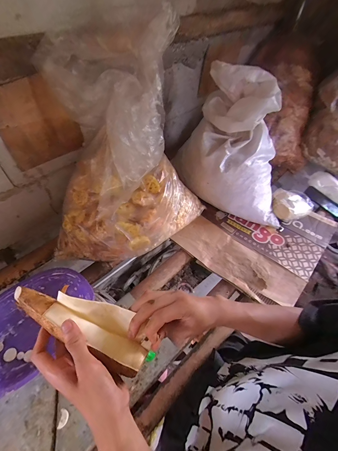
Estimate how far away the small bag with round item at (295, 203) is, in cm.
86.0
